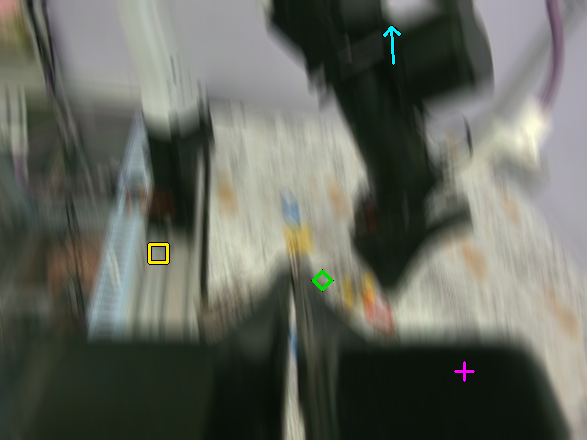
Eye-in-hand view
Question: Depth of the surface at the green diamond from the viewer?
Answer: 53.1 cm

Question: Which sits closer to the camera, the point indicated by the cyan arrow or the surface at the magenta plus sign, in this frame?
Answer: the surface at the magenta plus sign

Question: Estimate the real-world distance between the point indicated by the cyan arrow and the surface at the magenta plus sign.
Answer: 26.7 cm

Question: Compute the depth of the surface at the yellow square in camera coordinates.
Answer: 50.8 cm

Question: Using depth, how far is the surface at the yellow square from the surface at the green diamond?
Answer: 23.9 cm

